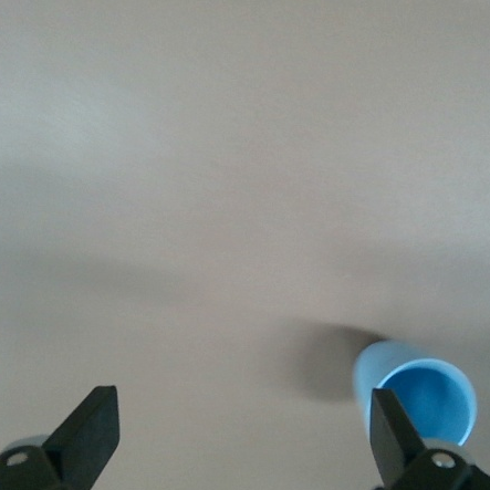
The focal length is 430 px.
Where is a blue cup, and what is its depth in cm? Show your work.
Position in the image: (436, 393)
Endpoints: (354, 384), (475, 398)
Size in pixels = √((475 − 354)² + (398 − 384)²) = 122 px
Physical size ≈ 10.4 cm
Depth = focal length × physical size ÷ size in pixels = 430 × 10.4 ÷ 122 = 36.7 cm
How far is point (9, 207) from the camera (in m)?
0.389
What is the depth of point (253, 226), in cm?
39.4
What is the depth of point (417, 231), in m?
0.396
